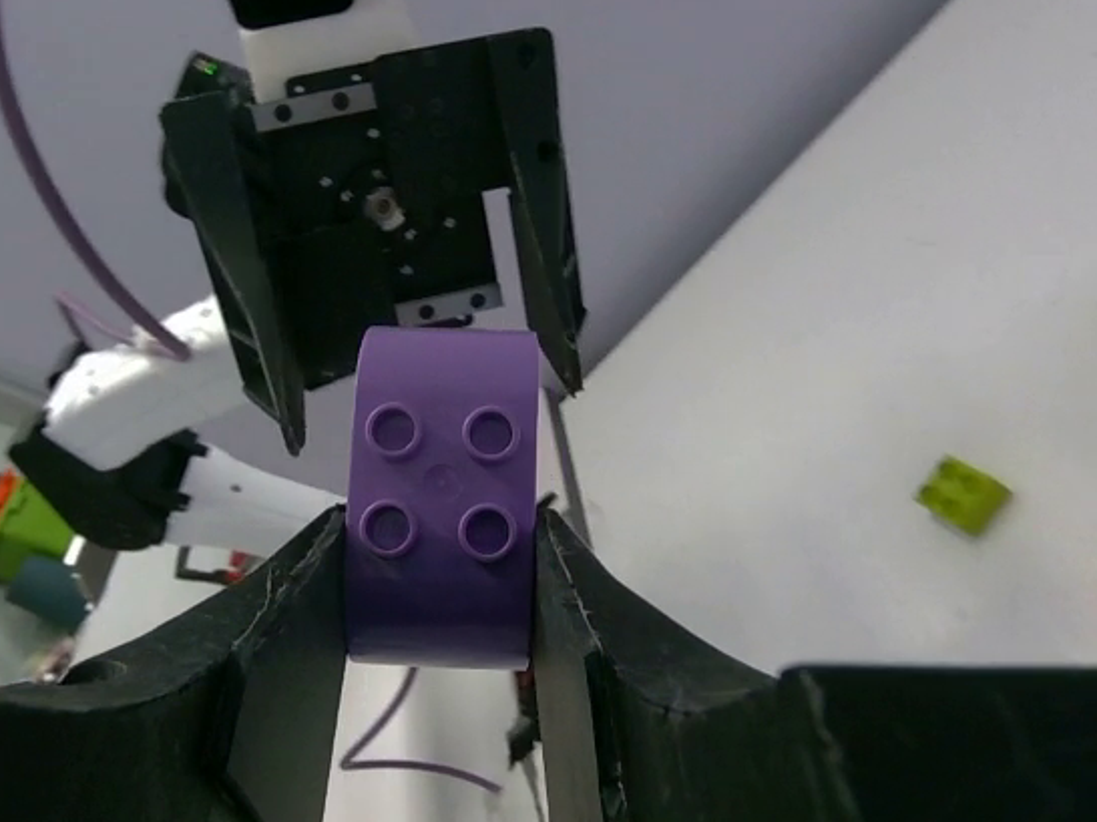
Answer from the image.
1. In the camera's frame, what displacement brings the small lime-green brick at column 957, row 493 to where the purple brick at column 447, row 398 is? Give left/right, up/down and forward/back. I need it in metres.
0.268 m left; 0.042 m up; 0.289 m back.
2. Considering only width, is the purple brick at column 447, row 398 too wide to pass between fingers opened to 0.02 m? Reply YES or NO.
YES.
